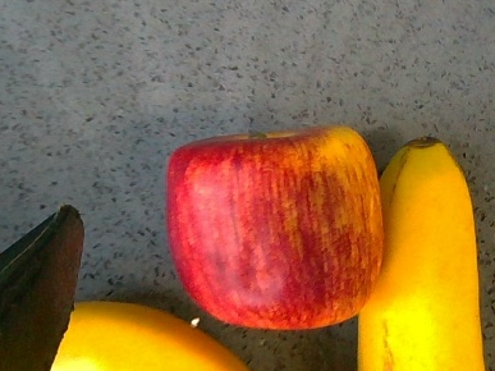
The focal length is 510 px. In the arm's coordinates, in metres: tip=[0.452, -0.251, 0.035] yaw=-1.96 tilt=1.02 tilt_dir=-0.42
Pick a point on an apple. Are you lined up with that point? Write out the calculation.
Apple: pixel (278, 232)
Going straight down, the gripper lands at: (258, 268)
Error right in the image ≈ 0.005 m
Error up in the image ≈ 0.010 m
Image right, in the arm's axes = (cos(yaw), sin(yaw)) = (cos(-1.96), sin(-1.96)) = (-0.379, -0.925)
Image up, in the arm's axes = (-sin(yaw), cos(yaw)) = (0.925, -0.379)
Move = error right × image right + error up × image up = 0.005 × (-0.379, -0.925) + 0.010 × (0.925, -0.379) = (0.007, -0.008) m
New position = tip + move = (0.452, -0.251) + (0.007, -0.008) = (0.459, -0.259) m
Distance to move = √(0.007² + (-0.008)²) = 0.011 m
Lined up (within 0.02 m)? 0.011 < 0.02, so yes
